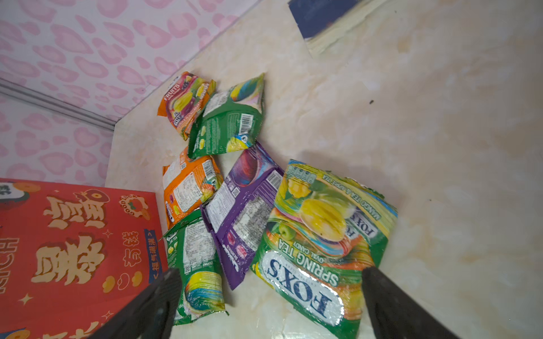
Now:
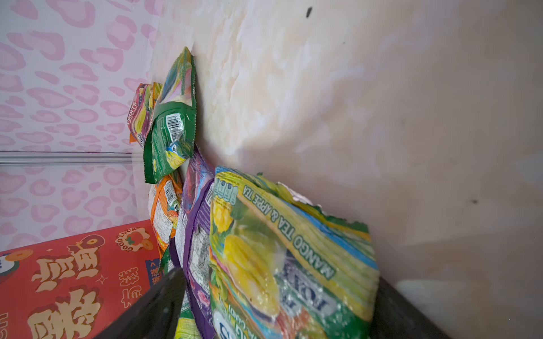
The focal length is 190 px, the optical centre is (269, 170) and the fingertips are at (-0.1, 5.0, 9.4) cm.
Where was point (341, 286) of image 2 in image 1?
[382, 223]
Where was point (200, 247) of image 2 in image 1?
[254, 211]
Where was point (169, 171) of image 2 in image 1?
[219, 152]
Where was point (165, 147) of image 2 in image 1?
[233, 134]
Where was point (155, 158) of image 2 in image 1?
[206, 139]
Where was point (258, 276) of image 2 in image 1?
[331, 220]
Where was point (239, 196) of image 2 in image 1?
[319, 179]
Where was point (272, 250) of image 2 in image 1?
[346, 207]
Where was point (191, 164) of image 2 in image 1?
[251, 153]
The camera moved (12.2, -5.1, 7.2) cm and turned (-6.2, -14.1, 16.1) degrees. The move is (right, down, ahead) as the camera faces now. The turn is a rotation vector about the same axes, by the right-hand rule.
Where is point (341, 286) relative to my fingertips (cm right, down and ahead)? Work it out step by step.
Same point in image 1: (382, 223)
Lens distortion: small
Without the rotation = (382, 223) rotated by (6.2, 14.1, -16.1) degrees = (465, 164)
Parallax in x = 465 − 341 = 124 px
Pixels from centre = 465 − 269 = 196 px
Depth = (focal length × move right − pixels from centre × move ahead) / parallax = (190 × 12.2 − 196 × 7.2) / 124 = (2318 − 1411.2) / 124 = 906.8 / 124 = 7.3 cm
Right of the camera ≈ 2.8 cm
Down from the camera ≈ 4.2 cm
From the fingertips = (right, down, depth) − fingertips = (2.8, 4.2, 7.3) − (-0.1, 5.0, 9.4) = (2.9, -0.8, -2.1) cm
Between the fingers? maybe
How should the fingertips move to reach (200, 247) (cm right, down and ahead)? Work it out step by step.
Same point in image 1: (254, 211)
Lens distortion: small
Without the rotation = (254, 211) rotated by (6.2, 14.1, -16.1) degrees = (310, 187)
Parallax in x = 310 − 200 = 110 px
Pixels from centre = 310 − 269 = 41 px
Depth = (focal length × move right − pixels from centre × move ahead) / parallax = (190 × 12.2 − 41 × 7.2) / 110 = (2318 − 295.2) / 110 = 2022.8 / 110 = 18.4 cm
Right of the camera ≈ -6.7 cm
Down from the camera ≈ 7.0 cm
From the fingertips = (right, down, depth) − fingertips = (-6.7, 7.0, 18.4) − (-0.1, 5.0, 9.4) = (-6.6, 2.0, 9.0) cm
Between the fingers? no
